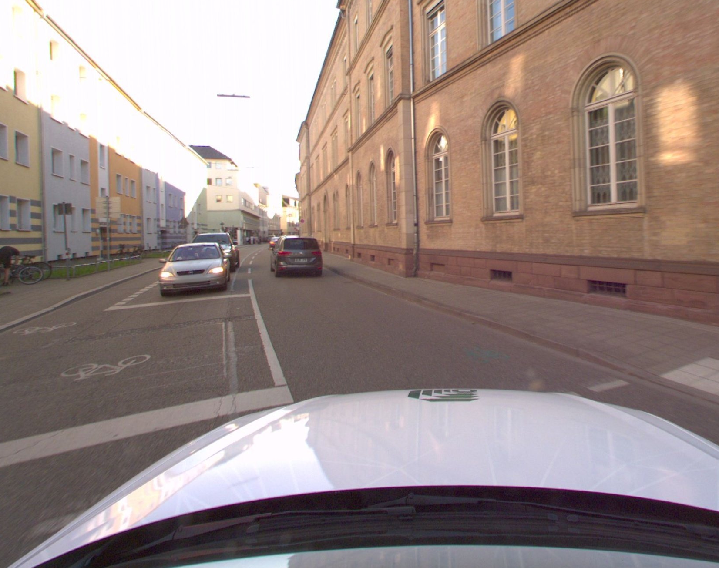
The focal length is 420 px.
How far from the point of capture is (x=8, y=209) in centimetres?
1956

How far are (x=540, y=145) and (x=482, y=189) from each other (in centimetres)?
223

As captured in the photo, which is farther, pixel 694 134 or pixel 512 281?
pixel 512 281

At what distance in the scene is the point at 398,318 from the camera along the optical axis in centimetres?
814

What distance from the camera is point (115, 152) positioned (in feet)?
109

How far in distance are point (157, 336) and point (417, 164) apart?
892 centimetres

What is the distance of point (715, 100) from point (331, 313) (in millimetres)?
7560

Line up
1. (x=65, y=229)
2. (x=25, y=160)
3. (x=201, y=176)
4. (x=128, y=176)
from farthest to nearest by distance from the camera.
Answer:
1. (x=201, y=176)
2. (x=128, y=176)
3. (x=65, y=229)
4. (x=25, y=160)

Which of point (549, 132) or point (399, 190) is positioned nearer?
point (549, 132)

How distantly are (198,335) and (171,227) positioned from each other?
44.3m

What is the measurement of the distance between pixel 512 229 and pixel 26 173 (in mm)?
21428

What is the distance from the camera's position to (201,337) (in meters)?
7.41

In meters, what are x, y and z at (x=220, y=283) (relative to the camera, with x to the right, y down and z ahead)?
(-3.73, -0.09, 12.82)

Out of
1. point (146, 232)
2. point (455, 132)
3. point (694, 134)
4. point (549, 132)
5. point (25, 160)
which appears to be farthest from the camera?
point (146, 232)

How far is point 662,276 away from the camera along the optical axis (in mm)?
6078

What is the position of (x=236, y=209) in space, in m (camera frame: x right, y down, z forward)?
(-21.30, -13.58, 80.22)

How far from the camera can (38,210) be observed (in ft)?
72.6

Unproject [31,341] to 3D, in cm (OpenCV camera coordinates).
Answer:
(-539, 88, 850)

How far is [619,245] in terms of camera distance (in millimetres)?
6860

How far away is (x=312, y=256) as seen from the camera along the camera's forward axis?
1641 centimetres

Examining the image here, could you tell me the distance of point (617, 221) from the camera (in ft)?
22.4

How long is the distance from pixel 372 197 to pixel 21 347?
43.7 ft
